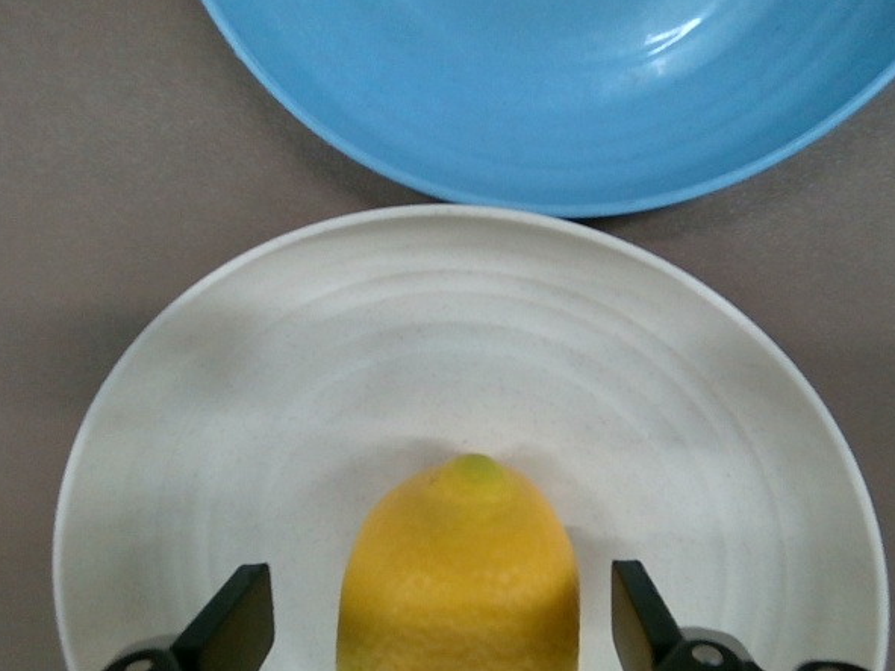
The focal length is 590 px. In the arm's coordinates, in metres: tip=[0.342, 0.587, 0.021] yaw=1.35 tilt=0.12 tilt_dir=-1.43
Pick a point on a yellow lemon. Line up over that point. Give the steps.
Yellow lemon: pixel (458, 592)
Spot straight below the gripper: (442, 573)
Error right in the image ~ 0.009 m
Error up in the image ~ 0.011 m (as if seen from straight overhead; perspective puts the point's pixel below the landing spot)
Image right, in the arm's axes = (cos(yaw), sin(yaw)) = (cos(1.35), sin(1.35)) = (0.219, 0.976)
Image up, in the arm's axes = (-sin(yaw), cos(yaw)) = (-0.976, 0.219)
Move = error right * image right + error up * image up = 0.009 * (0.219, 0.976) + 0.011 * (-0.976, 0.219) = (-0.009, 0.011) m
New position = tip + move = (0.342, 0.587) + (-0.009, 0.011) = (0.333, 0.598) m
Length of the move = sqrt((-0.009)**2 + 0.011**2) = 0.014 m
Already lined up (within 0.02 m)? 0.014 < 0.02, so yes
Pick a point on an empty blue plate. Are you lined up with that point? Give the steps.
Empty blue plate: pixel (600, 84)
Spot straight below the gripper: (442, 573)
Error right in the image ~ 0.042 m
Error up in the image ~ 0.130 m
Image right, in the arm's axes = (cos(yaw), sin(yaw)) = (cos(1.35), sin(1.35)) = (0.219, 0.976)
Image up, in the arm's axes = (-sin(yaw), cos(yaw)) = (-0.976, 0.219)
Move = error right * image right + error up * image up = 0.042 * (0.219, 0.976) + 0.130 * (-0.976, 0.219) = (-0.118, 0.069) m
New position = tip + move = (0.342, 0.587) + (-0.118, 0.069) = (0.224, 0.656) m
Length of the move = sqrt((-0.118)**2 + 0.069**2) = 0.137 m
Lined up (within 0.02 m)? 0.137 >= 0.02, so no
